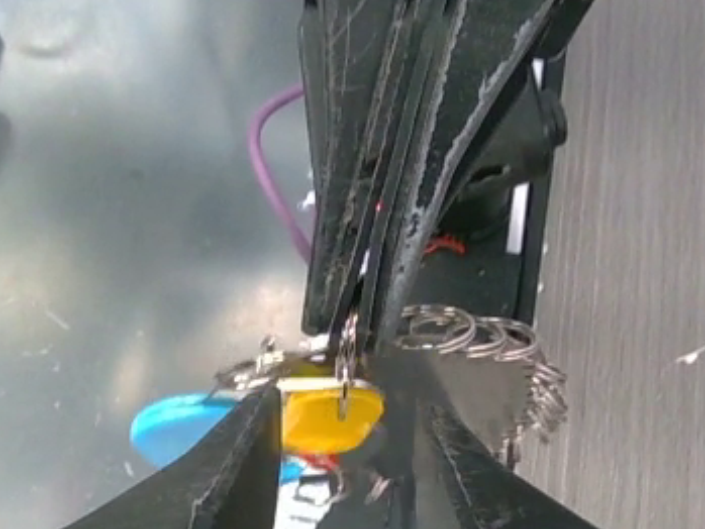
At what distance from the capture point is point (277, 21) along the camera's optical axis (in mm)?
636

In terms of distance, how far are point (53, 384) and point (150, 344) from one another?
0.070 metres

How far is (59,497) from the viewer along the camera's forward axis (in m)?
0.493

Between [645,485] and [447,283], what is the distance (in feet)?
0.574

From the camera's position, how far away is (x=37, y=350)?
53.7cm

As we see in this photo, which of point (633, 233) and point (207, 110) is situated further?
point (207, 110)

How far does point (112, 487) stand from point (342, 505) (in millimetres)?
148

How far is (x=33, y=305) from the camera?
0.552 meters

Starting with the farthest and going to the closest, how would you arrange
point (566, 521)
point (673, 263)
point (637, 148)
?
1. point (637, 148)
2. point (673, 263)
3. point (566, 521)

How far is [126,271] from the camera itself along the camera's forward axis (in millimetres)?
556

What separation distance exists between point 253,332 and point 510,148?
0.211 metres

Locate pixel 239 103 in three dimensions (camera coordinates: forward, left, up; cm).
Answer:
(60.7, 8.5, 12.0)

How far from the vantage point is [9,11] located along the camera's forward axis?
67.2 centimetres

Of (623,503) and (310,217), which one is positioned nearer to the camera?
(623,503)

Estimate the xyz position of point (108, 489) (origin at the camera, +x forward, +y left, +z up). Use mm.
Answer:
(491, 155, -143)

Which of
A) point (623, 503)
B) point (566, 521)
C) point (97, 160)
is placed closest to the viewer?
point (566, 521)

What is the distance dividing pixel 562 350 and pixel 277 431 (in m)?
0.387

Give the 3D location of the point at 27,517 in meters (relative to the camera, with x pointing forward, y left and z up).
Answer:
(0.490, 0.206, -0.161)

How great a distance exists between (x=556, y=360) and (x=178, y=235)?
0.896 feet

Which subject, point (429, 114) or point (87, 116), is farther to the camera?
point (87, 116)

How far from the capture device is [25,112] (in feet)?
2.055

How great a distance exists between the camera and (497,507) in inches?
3.51

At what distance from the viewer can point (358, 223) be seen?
145 mm
